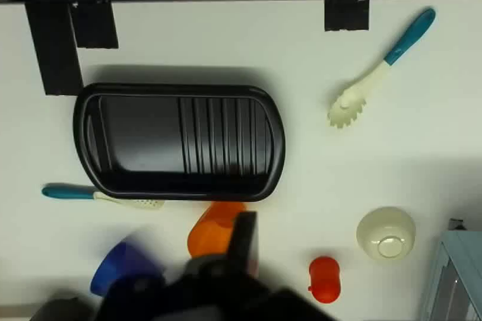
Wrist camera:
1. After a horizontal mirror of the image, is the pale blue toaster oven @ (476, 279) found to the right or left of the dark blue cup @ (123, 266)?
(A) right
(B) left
B
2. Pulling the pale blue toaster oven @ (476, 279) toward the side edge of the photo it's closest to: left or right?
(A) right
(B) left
A
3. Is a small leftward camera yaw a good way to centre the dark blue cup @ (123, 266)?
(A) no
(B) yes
B
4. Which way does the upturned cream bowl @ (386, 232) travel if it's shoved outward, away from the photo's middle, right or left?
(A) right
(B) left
A
